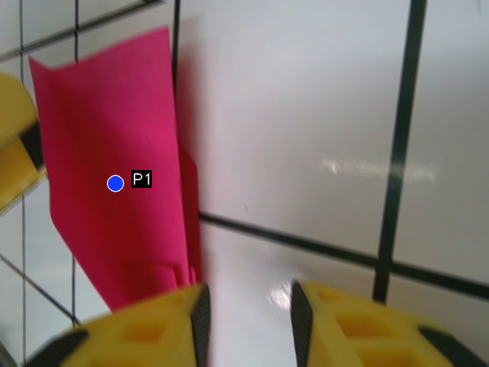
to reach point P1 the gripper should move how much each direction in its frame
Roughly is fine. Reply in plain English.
Go 0.06 meters to the left, 0.01 meters up and 0.06 meters forward.
